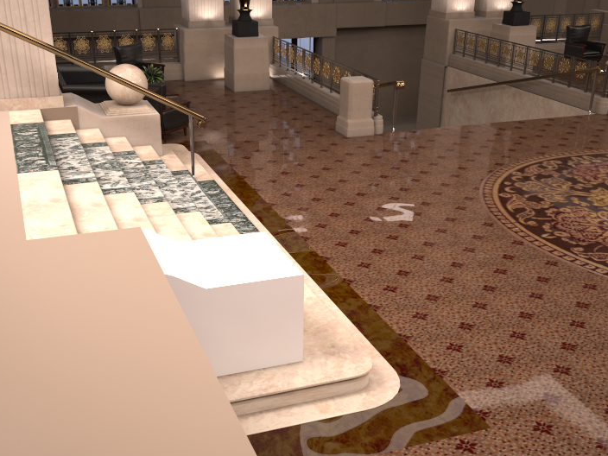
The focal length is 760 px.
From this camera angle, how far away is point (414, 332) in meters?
5.95

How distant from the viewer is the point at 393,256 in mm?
7371

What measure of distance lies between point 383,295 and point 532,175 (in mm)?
4188

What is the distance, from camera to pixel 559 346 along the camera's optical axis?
5.79 meters

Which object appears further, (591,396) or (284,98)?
(284,98)

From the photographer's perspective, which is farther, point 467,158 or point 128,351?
point 467,158

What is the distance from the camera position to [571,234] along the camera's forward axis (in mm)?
7990

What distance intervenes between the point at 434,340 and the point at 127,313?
265 cm

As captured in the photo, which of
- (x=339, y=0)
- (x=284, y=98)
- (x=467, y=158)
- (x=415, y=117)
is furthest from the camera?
(x=415, y=117)

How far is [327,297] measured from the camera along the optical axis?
21.3ft

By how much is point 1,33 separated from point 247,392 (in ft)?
18.0

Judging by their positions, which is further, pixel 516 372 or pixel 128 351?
pixel 516 372

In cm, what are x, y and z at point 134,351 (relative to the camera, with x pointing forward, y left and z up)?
(375, 85, -61)

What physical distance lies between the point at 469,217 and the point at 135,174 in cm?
361

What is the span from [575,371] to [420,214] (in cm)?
330

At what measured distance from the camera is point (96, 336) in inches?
153

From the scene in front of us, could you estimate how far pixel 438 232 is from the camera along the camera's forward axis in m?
7.96

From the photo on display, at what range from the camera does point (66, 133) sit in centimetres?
825

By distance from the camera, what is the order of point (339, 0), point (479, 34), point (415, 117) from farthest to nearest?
point (415, 117) → point (339, 0) → point (479, 34)

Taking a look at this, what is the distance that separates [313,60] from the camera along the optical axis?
1389 cm

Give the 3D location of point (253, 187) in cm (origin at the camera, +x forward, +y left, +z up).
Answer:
(925, 61, 48)

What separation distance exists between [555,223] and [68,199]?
5076 mm

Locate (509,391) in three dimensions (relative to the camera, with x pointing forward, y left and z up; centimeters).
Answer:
(520, -142, -113)
